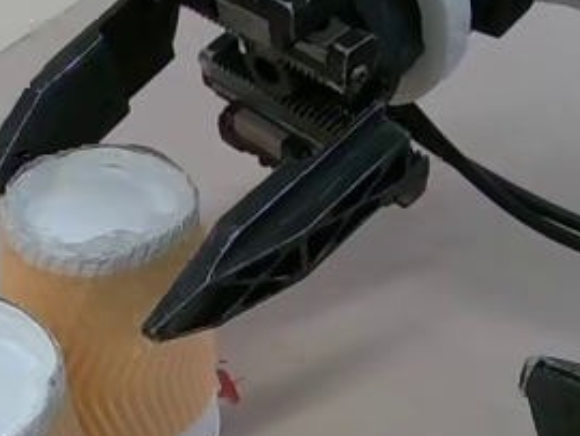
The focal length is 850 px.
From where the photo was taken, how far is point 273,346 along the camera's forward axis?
28.6 cm

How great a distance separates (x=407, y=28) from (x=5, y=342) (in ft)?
0.411

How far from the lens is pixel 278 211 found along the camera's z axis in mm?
199

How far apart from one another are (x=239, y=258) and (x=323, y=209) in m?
0.023

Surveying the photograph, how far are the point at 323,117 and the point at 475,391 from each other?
0.362 feet

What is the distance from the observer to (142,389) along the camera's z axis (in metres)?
0.216

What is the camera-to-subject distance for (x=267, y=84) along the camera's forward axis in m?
0.237

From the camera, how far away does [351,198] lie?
0.205 metres

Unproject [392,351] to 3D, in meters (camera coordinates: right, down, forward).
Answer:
(0.034, 0.045, 0.291)

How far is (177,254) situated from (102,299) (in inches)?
0.82

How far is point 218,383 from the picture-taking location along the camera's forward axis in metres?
0.253

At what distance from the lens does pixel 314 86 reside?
22.8 cm

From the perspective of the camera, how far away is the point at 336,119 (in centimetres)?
22.1

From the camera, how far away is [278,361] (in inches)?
11.05

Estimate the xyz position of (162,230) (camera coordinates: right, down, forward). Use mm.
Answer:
(-30, 3, 197)

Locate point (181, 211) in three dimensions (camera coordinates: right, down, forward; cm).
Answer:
(-2.6, -0.2, 20.2)
